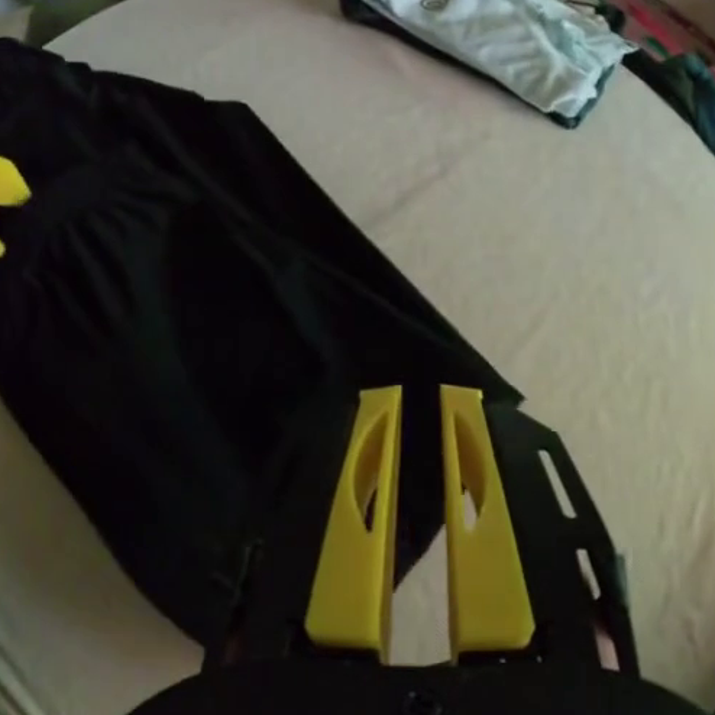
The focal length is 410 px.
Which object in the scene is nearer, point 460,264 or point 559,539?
point 559,539

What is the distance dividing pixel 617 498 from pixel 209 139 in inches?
15.56

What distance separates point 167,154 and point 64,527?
0.260m

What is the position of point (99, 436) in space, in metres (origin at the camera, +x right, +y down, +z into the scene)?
(-0.150, 0.041, 0.208)

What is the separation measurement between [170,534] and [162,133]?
283 millimetres

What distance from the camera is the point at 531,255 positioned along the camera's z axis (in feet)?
0.963

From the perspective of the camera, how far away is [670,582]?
8.41 inches

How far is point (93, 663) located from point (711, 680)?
472 mm

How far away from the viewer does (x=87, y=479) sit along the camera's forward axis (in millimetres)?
202

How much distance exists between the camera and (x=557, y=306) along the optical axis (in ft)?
0.919

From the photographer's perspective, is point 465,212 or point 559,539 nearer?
point 559,539

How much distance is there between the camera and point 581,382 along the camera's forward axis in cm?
26.0

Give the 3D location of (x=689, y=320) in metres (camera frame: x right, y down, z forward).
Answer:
(0.307, -0.043, 0.297)

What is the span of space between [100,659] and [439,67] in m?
0.569

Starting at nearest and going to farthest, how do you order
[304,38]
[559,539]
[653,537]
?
[559,539] < [653,537] < [304,38]

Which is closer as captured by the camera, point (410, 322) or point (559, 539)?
point (559, 539)

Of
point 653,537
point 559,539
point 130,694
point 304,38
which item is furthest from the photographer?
point 304,38

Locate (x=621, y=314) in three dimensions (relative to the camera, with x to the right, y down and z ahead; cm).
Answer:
(21.4, -4.0, 28.6)

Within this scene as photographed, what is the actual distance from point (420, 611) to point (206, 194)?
298 mm

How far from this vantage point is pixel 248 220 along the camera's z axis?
263 mm

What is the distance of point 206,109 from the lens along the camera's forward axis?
11.17 inches

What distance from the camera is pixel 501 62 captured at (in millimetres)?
337

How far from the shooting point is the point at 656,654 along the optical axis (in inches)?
7.62
